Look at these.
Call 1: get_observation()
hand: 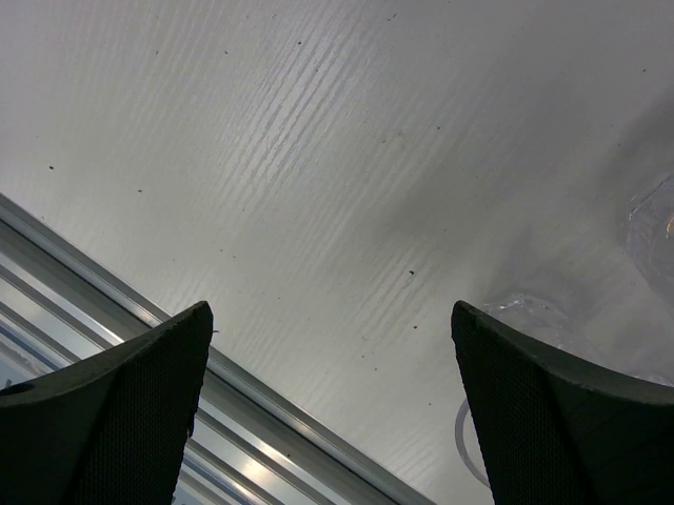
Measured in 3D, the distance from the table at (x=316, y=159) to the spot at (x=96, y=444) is 15 cm.
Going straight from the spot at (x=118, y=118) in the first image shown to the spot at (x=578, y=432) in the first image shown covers 24 cm.
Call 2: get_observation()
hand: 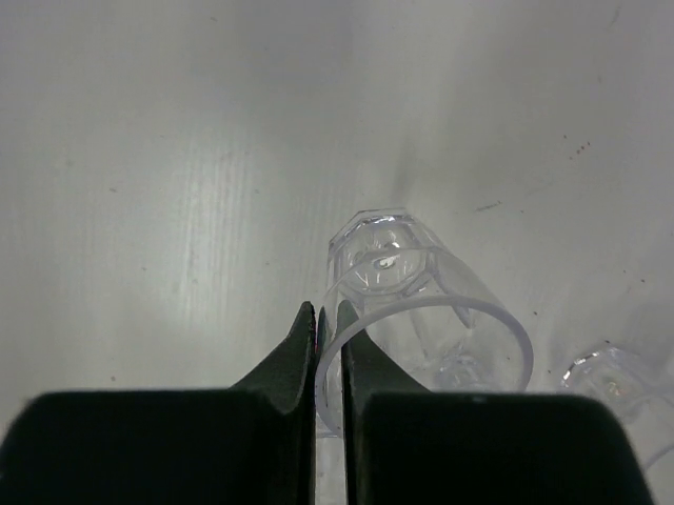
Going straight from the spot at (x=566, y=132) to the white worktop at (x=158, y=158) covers 24 cm.
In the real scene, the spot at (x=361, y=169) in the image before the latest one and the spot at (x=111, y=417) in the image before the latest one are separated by 15 cm, point to point.
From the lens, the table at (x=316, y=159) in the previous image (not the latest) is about 20 cm away.
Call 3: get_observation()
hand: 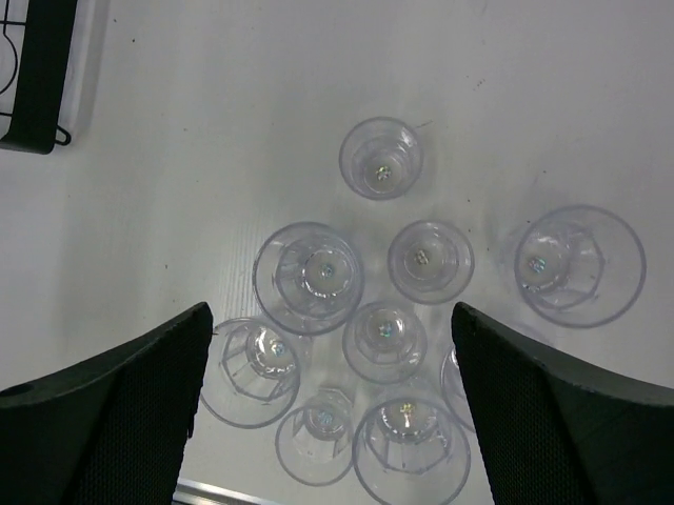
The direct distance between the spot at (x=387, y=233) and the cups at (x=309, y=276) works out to 8 cm.
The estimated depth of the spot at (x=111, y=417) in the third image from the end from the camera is 8 cm.
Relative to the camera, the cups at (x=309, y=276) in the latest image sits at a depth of 39 cm.
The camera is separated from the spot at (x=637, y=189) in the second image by 25 cm.
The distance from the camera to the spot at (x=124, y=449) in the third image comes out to 9 cm.
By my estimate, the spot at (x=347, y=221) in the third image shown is 38 cm from the camera.
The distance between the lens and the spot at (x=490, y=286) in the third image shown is 37 cm.
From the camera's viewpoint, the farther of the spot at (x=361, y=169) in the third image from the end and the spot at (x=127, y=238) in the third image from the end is the spot at (x=127, y=238) in the third image from the end.
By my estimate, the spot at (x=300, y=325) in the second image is 12 cm from the camera.
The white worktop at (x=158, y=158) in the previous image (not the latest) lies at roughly 25 cm from the camera.
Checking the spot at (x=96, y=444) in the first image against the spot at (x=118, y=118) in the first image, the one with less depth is the spot at (x=96, y=444) in the first image.
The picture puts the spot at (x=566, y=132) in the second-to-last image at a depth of 24 cm.
